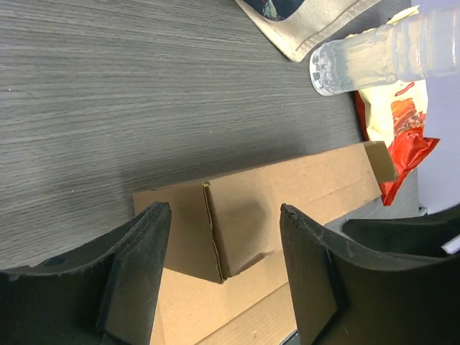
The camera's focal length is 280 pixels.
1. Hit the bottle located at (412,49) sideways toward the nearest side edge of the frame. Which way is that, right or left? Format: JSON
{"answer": "right"}
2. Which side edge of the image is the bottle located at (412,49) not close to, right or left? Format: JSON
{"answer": "left"}
